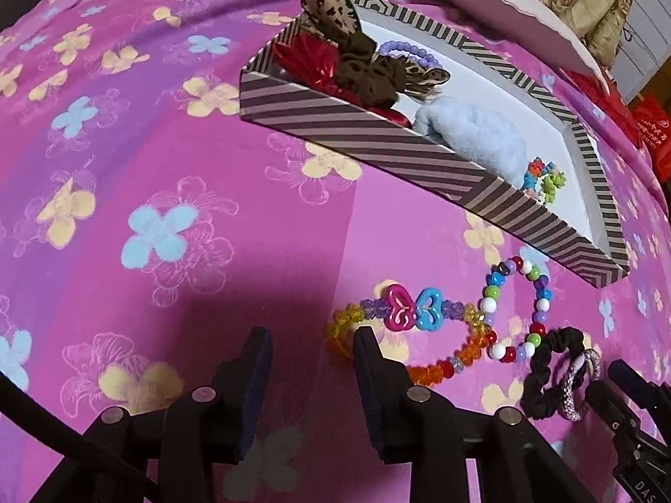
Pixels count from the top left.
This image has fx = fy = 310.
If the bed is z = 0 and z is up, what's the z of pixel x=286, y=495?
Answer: 0.0 centimeters.
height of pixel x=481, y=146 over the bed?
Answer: 3.6 centimeters.
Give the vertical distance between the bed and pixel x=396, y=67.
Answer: 3.1 centimeters.
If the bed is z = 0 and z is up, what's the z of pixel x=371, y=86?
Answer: 3.0 centimeters.
